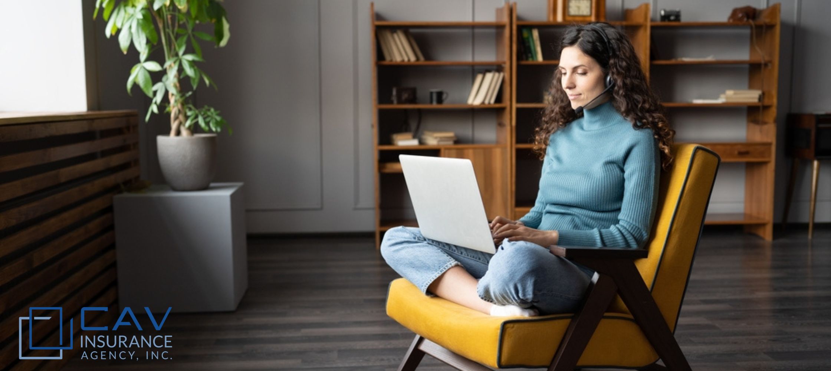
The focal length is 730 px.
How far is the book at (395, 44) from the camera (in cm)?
484.4
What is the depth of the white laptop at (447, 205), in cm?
189.5
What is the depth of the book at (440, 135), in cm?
491.0
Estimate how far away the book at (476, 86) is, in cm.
494.1
